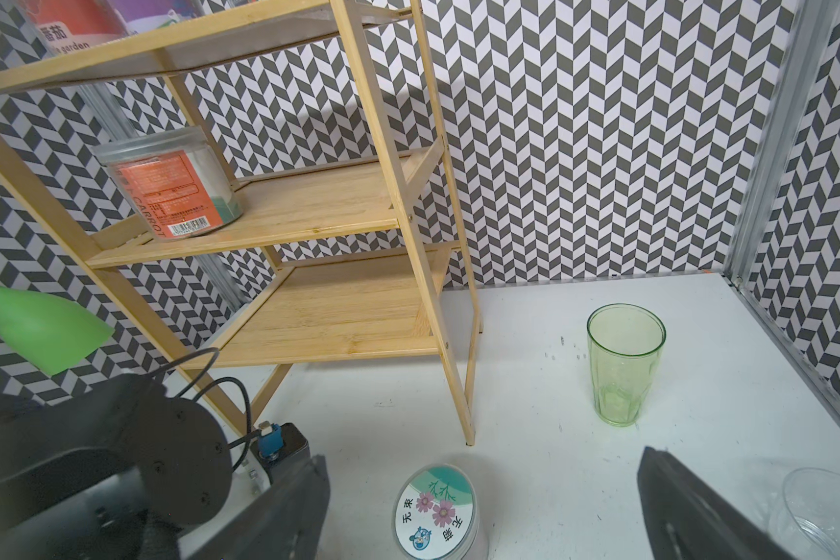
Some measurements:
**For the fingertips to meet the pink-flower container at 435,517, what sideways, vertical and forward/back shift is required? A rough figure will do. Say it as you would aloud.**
One inch to the left, nine inches down, four inches forward.

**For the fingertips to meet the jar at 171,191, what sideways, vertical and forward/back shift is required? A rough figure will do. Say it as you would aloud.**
Eleven inches to the left, one inch up, ten inches forward.

